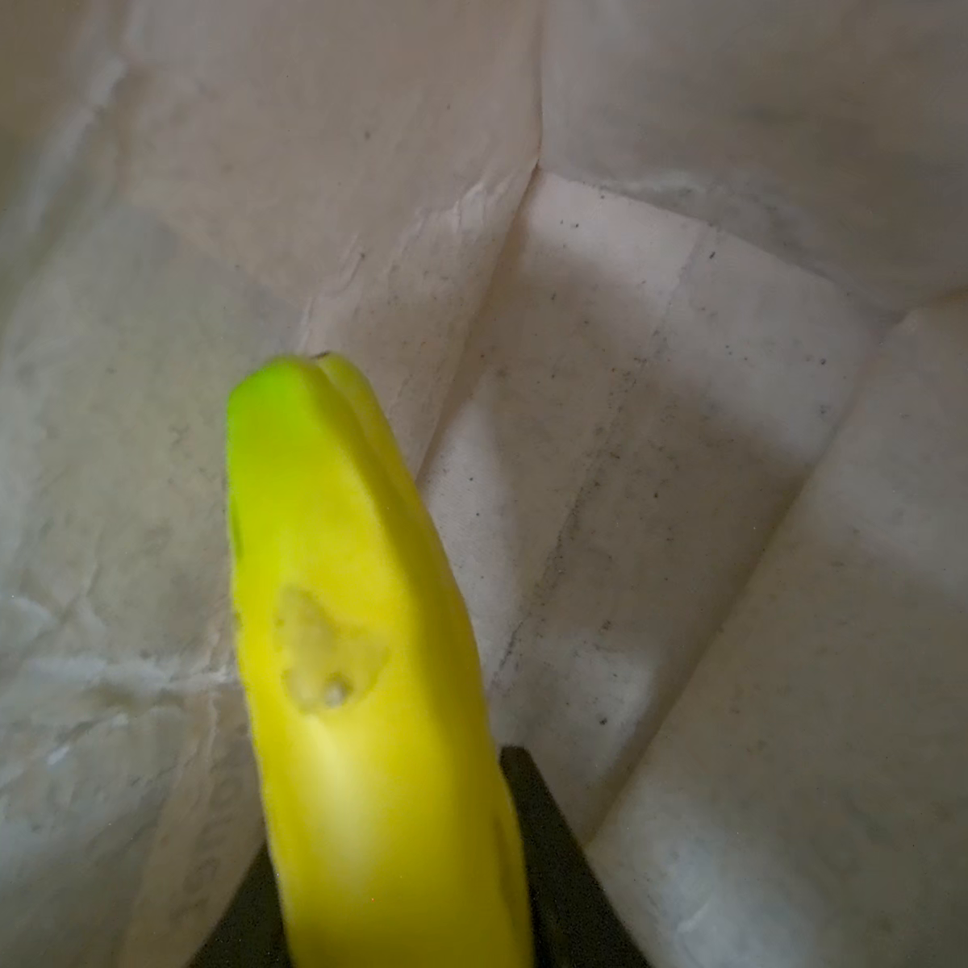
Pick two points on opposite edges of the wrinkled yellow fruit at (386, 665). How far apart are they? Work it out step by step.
Real size ≈ 2.7 cm
Edge pixels: (245, 689), (476, 651)
Apparent size = sqrt((476 - 245)^2 + (689 - 651)^2) = 234 px
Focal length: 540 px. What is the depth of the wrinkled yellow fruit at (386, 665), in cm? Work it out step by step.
Depth = focal length * real size / apparent size = 540 * 2.7 / 234 = 6.2 cm
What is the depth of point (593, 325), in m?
0.17
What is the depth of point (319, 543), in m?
0.06
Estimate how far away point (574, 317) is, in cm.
16.8
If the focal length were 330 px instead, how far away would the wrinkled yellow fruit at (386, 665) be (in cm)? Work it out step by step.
Depth = focal length * real size / apparent size = 330 * 2.7 / 234 = 3.8 cm
